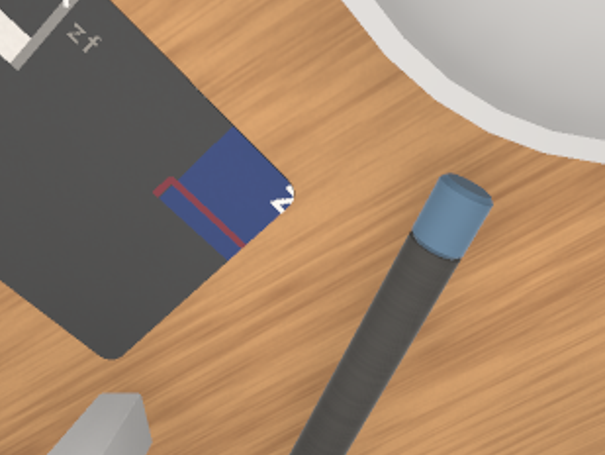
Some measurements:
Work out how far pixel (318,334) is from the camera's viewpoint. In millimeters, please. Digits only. 121
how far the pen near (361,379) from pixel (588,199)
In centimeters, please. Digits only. 5.4
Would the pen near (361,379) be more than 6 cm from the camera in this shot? Yes
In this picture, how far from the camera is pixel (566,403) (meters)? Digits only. 0.121
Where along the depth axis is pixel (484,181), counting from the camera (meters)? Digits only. 0.106
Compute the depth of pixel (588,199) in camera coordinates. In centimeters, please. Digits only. 10.5
